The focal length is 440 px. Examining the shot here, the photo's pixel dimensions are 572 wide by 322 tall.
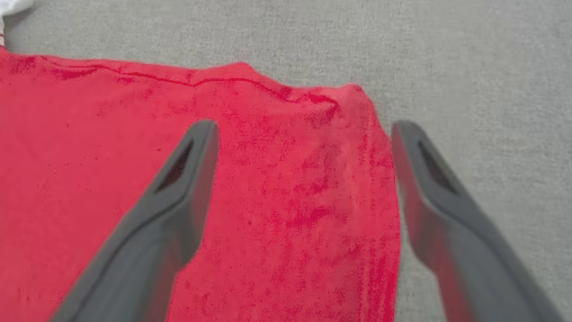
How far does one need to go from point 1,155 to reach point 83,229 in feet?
0.252

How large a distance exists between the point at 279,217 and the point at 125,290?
15.8 centimetres

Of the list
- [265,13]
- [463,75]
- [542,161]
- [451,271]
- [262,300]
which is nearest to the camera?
[451,271]

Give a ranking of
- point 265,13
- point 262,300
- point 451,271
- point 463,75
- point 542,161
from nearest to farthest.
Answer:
1. point 451,271
2. point 262,300
3. point 542,161
4. point 463,75
5. point 265,13

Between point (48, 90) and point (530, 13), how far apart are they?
1.118 ft

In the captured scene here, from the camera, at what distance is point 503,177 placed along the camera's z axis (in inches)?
9.29

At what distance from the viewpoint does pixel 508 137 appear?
249 mm

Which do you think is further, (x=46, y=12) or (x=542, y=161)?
(x=46, y=12)

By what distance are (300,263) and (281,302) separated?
0.065 feet

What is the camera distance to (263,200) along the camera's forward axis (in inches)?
9.06

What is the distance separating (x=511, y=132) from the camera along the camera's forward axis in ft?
0.822

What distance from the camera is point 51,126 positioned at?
26.4 centimetres

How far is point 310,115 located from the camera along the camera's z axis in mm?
241

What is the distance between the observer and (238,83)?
255 mm

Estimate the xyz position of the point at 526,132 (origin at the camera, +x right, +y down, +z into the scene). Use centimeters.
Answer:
(14.0, -1.6, 25.0)

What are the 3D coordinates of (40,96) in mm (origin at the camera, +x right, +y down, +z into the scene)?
(-156, -41, 277)

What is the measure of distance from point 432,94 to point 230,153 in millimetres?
128

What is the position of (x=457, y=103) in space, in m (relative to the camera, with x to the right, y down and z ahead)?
(0.105, -0.035, 0.263)

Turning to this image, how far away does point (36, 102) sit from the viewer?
10.82 inches

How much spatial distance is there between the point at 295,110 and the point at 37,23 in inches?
8.72

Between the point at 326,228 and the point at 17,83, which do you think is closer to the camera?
the point at 326,228

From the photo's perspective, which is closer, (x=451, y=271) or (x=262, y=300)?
(x=451, y=271)

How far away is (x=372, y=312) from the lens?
0.204 m
